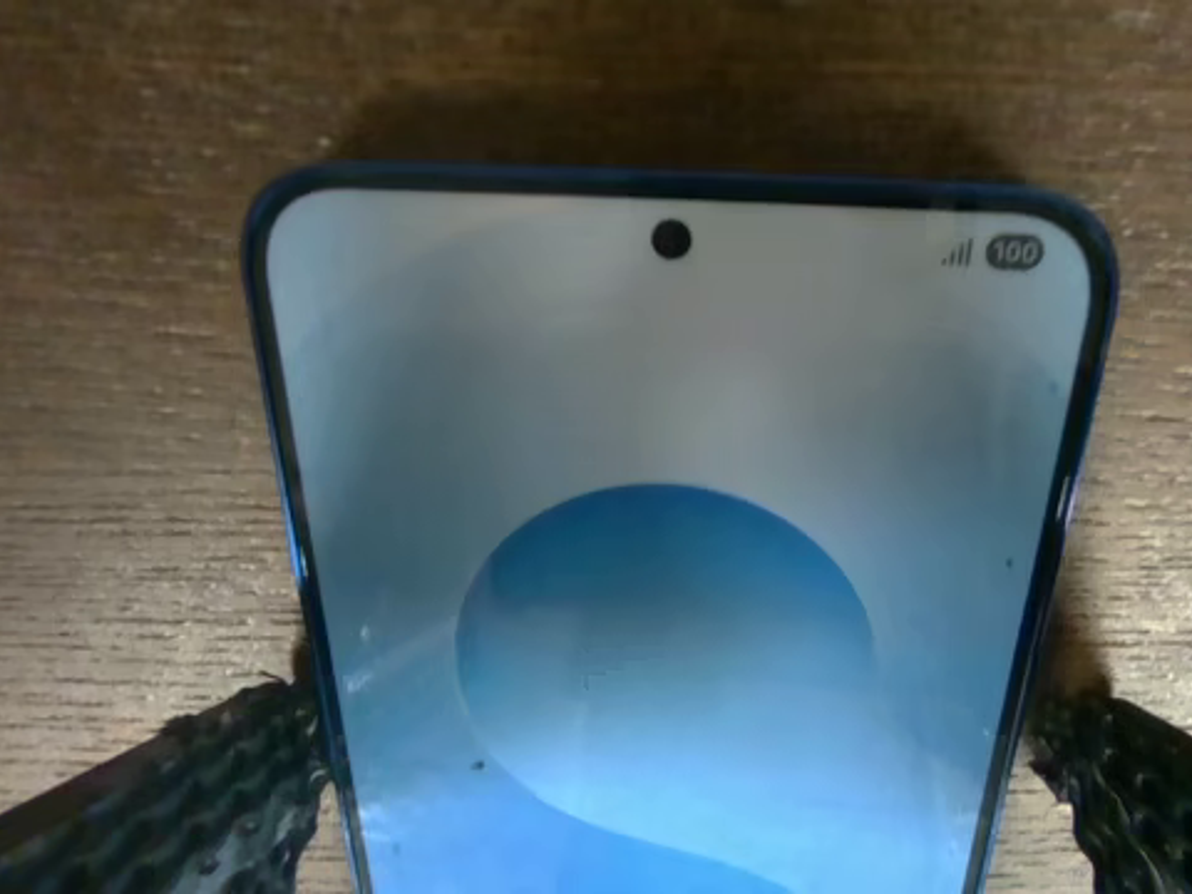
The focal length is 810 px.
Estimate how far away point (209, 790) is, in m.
0.076
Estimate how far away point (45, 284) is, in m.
0.083
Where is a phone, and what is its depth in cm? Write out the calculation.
Location: (684, 406)
Edge pixels: (289, 528), (1064, 528)
Size in the image = 1064 - 289 = 775 px
Physical size ≈ 7.8 cm
Depth = focal length · physical size / size in the image = 810 · 7.8 / 775 = 8.2 cm
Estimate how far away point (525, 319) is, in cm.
7.3
